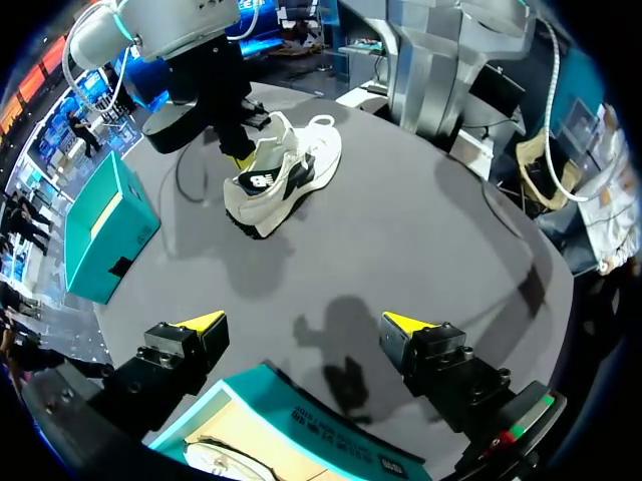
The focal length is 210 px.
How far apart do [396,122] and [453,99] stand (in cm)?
30.4

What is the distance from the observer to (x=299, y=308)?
1.078 feet

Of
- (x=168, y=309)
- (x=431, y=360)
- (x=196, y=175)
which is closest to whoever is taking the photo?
(x=431, y=360)

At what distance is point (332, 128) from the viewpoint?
1.354ft

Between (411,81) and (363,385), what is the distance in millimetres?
883

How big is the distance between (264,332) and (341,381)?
5.81 inches

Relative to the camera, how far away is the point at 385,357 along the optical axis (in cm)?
28.1

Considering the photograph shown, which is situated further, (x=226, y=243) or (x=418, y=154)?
(x=418, y=154)

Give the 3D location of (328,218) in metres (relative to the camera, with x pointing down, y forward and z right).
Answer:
(-0.036, 0.390, 0.028)

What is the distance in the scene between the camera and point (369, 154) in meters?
0.45

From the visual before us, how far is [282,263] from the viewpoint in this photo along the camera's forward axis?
363mm

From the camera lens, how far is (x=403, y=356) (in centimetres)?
8.0

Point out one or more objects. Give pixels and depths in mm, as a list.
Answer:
- sneaker [276, 175]: 360 mm

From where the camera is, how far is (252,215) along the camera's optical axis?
336 millimetres

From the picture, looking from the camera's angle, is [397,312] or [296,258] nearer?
[397,312]

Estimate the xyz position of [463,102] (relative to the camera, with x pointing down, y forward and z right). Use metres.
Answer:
(-0.551, 0.559, 0.610)

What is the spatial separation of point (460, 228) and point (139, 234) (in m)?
0.71

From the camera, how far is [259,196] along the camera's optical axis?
0.32 meters
